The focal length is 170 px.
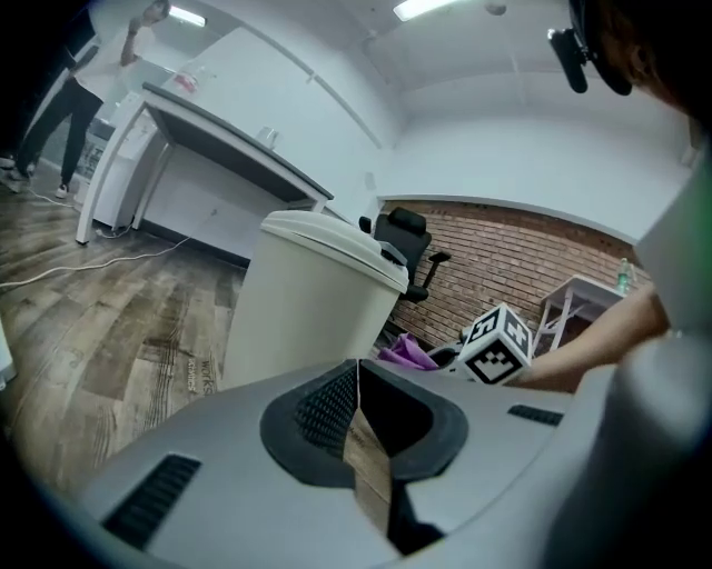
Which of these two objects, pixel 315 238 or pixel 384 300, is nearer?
pixel 315 238

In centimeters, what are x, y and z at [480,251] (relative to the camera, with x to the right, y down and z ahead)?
(103.0, -21.8, 120.9)

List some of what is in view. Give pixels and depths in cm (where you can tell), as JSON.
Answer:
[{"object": "bin", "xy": [307, 297], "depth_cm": 17.2}, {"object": "brick wall", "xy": [523, 267]}, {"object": "purple cloth", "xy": [406, 351], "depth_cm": 27.3}]

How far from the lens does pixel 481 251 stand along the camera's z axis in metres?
1.20

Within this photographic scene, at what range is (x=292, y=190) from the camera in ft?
3.18

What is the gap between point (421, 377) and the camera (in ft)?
0.26

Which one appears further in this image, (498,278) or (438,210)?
(438,210)

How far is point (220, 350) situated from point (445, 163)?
225.3 centimetres

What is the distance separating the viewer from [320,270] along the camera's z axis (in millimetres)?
164

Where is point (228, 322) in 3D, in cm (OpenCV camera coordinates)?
(-46.9, 16.7, 53.1)

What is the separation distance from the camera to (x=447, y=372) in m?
0.21

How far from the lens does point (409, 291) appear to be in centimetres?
90.3

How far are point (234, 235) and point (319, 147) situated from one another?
1.21 m

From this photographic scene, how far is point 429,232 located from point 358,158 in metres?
1.24

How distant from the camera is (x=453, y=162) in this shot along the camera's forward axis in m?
1.43

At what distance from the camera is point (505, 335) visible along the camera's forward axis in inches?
5.45

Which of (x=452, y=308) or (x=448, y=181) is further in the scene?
(x=448, y=181)

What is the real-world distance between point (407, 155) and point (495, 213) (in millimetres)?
1373
